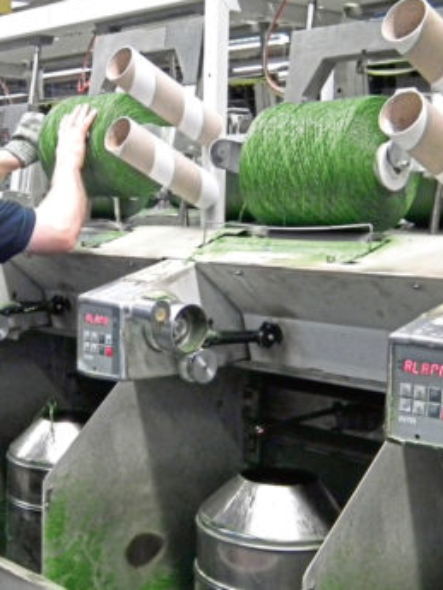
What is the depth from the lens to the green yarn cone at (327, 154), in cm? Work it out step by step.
Opposite edges: (238, 182), (416, 183)
Physical size across the line of sight: about 32.4 cm
Size in the image = sqrt((416 - 238)^2 + (183 - 182)^2) = 178 px
Focal length: about 920 px
Distance = focal length * physical size / size in the image = 920 * 32.4 / 178 = 167.5 cm
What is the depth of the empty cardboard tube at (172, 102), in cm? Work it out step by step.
Opposite edges: (111, 57), (219, 138)
Physical size across the line of sight: about 26.6 cm
Size in the image = sqrt((219 - 111)^2 + (138 - 57)^2) = 135 px
Distance = focal length * physical size / size in the image = 920 * 26.6 / 135 = 181.3 cm
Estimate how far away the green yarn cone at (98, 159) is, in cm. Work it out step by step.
Opposite edges: (42, 125), (166, 125)
Physical size across the line of sight: about 27.3 cm
Size in the image = 166 - 42 = 124 px
Distance = focal length * physical size / size in the image = 920 * 27.3 / 124 = 202.5 cm
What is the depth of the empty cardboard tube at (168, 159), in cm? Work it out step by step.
Opposite edges: (109, 127), (217, 202)
Physical size across the line of sight: about 26.2 cm
Size in the image = sqrt((217 - 109)^2 + (202 - 127)^2) = 131 px
Distance = focal length * physical size / size in the image = 920 * 26.2 / 131 = 184.0 cm
